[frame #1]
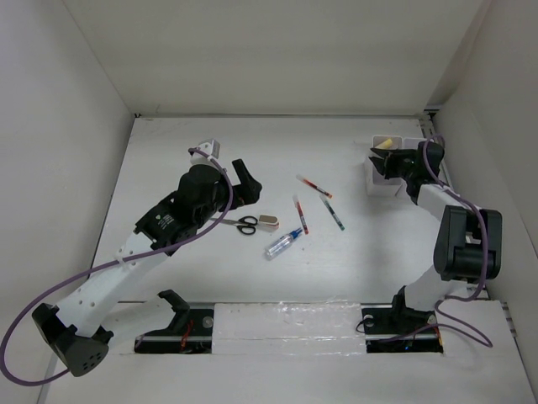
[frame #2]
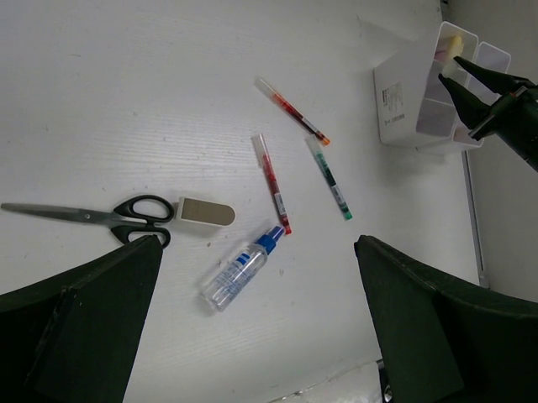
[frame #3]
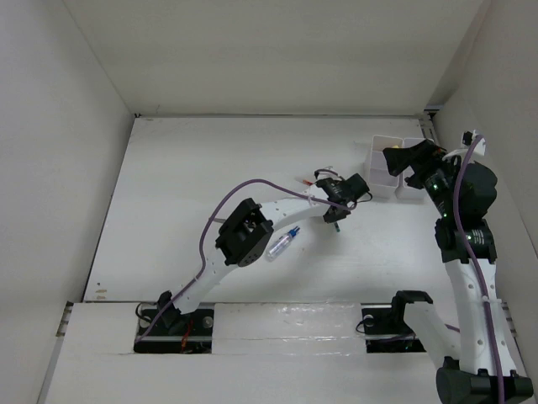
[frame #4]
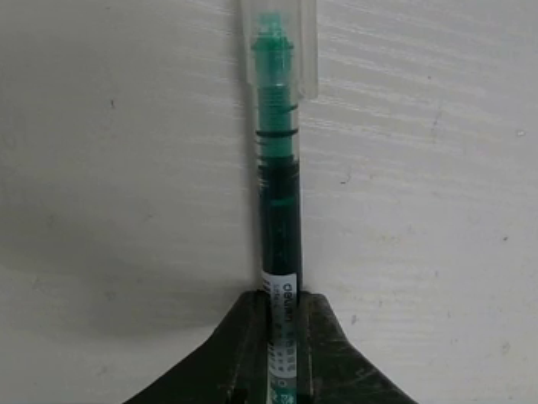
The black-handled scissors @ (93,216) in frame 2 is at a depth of 33.8 cm.
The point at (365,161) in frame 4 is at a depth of 13.7 cm.
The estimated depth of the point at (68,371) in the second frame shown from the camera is 8.2 cm.
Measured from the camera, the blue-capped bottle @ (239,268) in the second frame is 38.9 cm away.
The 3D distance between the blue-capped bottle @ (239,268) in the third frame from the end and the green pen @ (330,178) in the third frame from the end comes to 20.2 cm.
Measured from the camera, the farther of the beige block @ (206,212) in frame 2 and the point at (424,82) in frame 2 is the point at (424,82) in frame 2.
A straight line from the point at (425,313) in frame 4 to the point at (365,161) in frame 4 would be 4.7 cm long.
